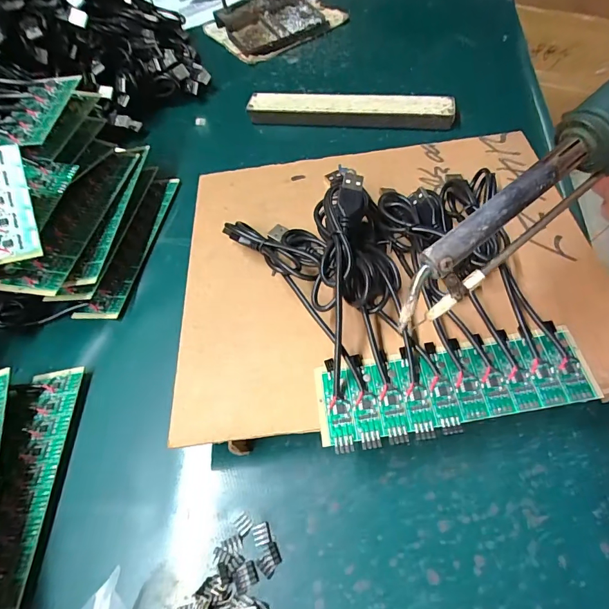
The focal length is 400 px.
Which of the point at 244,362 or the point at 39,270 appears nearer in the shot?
the point at 244,362

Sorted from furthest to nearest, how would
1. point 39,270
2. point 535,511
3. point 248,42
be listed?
point 248,42 > point 39,270 > point 535,511

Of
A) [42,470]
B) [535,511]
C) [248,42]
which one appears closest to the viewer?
[535,511]

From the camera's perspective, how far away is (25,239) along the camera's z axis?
10.21 inches

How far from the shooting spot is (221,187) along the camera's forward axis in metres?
0.313

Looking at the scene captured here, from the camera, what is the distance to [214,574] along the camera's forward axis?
0.212 m

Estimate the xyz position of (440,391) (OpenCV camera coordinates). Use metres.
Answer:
(0.071, 0.045, 0.205)

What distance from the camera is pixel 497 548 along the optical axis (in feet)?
0.643

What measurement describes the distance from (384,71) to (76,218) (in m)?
0.362

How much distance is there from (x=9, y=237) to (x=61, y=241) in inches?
1.58

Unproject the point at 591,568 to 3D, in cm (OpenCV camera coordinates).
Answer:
(13.7, 12.6, 18.6)

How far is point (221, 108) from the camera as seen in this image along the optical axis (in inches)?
17.10

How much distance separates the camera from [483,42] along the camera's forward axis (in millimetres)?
446

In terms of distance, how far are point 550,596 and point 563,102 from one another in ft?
3.901

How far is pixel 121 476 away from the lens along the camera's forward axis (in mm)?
247

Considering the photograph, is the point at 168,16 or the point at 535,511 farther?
the point at 168,16

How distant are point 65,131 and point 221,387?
0.236m

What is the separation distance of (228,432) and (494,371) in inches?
5.58

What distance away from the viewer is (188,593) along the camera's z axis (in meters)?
0.210

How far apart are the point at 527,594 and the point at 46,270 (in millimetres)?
332

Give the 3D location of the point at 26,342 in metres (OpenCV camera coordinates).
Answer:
(-0.195, 0.026, 0.308)

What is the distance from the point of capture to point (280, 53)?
473 millimetres

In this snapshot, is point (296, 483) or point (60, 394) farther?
point (60, 394)
